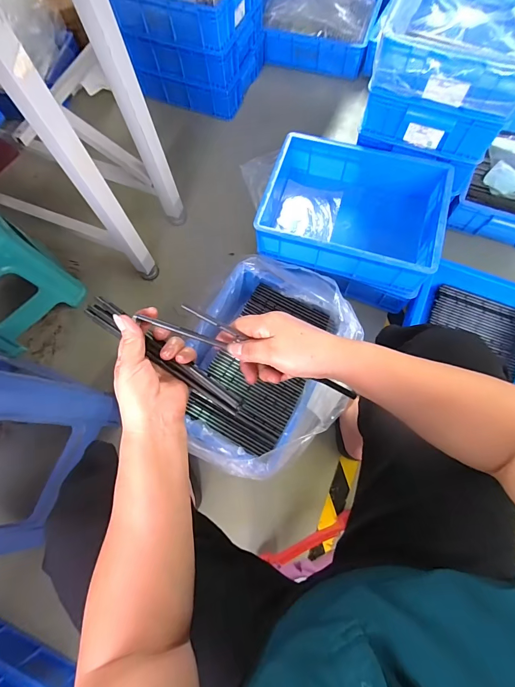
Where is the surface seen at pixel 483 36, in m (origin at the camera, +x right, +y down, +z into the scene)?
(0.543, -0.736, 0.823)

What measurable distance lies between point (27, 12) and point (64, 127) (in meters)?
0.982

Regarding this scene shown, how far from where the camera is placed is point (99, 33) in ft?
1.913

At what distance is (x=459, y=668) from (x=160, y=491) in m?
0.248

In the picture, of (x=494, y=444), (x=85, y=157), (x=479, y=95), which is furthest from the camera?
(x=479, y=95)

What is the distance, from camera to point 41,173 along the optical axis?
1116mm

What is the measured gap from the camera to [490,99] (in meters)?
0.719

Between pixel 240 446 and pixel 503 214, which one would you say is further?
pixel 503 214

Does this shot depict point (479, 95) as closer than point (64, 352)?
Yes

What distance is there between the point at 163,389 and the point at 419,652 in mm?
284

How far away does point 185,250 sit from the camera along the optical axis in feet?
3.436

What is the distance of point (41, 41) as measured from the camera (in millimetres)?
1156

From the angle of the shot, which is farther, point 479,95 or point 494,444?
point 479,95

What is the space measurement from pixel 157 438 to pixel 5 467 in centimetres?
82.8

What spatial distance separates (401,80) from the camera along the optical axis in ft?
2.414

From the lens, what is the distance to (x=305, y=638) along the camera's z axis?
0.258 meters

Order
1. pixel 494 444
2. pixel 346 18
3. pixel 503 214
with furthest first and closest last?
pixel 346 18
pixel 503 214
pixel 494 444

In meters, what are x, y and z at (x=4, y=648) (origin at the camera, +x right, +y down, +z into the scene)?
(-0.499, 0.600, 0.675)

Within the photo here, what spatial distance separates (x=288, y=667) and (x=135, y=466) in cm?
19.7

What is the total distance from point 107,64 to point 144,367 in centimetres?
62.2

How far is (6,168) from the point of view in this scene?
1.053 m

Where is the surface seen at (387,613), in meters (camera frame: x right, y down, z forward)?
(0.090, 0.185, 0.236)

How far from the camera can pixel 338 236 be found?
0.876m
